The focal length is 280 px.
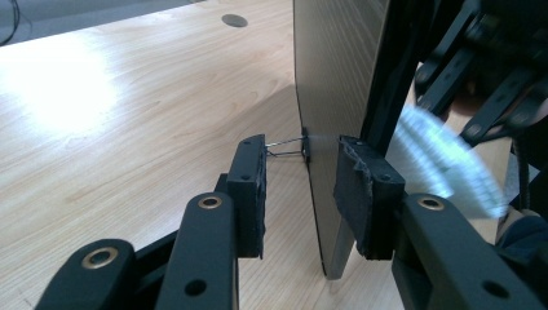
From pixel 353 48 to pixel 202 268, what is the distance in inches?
3.71

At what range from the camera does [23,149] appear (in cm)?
26.5

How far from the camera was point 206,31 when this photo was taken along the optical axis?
18.73 inches

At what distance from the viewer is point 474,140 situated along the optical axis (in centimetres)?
16.2

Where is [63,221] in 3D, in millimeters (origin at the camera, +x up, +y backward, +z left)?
(-55, -232, 176)

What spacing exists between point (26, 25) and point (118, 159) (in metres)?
1.587

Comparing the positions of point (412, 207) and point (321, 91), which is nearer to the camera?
point (412, 207)

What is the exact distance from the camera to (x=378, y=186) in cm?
7.6

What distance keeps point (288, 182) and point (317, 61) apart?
0.139 meters

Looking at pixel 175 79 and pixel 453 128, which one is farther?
pixel 453 128

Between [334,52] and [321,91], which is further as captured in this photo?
[321,91]

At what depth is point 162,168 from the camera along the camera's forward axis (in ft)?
0.942

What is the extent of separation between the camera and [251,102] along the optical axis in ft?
1.262

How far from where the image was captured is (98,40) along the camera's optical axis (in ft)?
1.294

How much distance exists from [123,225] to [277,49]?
0.376 m

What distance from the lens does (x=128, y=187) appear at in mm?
265

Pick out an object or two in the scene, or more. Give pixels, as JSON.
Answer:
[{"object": "small wire clip", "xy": [288, 147]}]

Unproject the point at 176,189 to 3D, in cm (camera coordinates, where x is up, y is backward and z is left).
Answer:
(-3.4, -27.6, 9.6)
